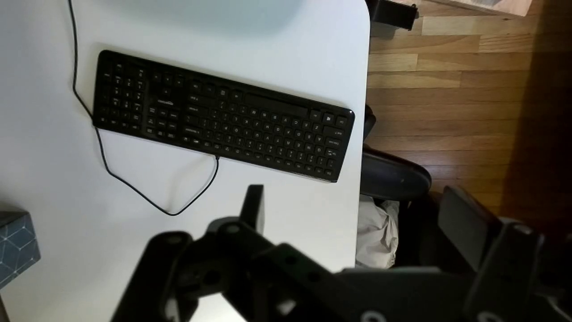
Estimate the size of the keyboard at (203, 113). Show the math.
Actual span ≈ 45.0 cm
Edge pixels: (95, 87), (346, 147)
Span in pixels = sqrt((346 - 95)^2 + (147 - 87)^2) = 258 px
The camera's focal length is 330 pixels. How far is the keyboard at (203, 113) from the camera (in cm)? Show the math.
Depth = focal length * actual span / span in pixels = 330 * 45.0 / 258 = 57.6 cm
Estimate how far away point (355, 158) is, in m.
0.608
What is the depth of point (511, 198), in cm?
136.9
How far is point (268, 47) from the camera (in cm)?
55.6
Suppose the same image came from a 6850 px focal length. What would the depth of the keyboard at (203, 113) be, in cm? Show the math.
Depth = focal length * actual span / span in pixels = 6850 * 45.0 / 258 = 1194.8 cm
